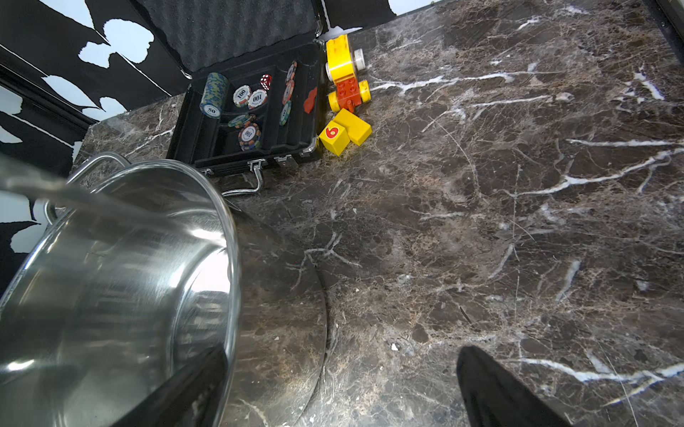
- Pixel column 295, row 76 vs pixel column 497, row 304, which is nearer the lens?
- Should be pixel column 497, row 304.
- does the camera sit more than 50 cm from pixel column 342, row 234
Yes or no?
- no
- Of pixel column 526, row 233 and pixel column 265, row 51, which lies nearer to the camera?
- Looks like pixel column 526, row 233.
- Give me the range from the camera to pixel column 502, row 189. (Unit: cm)
- 26.8 cm.
- camera to pixel column 539, row 224 distance pls
(Unit: cm)
- Looks like 24.6 cm.
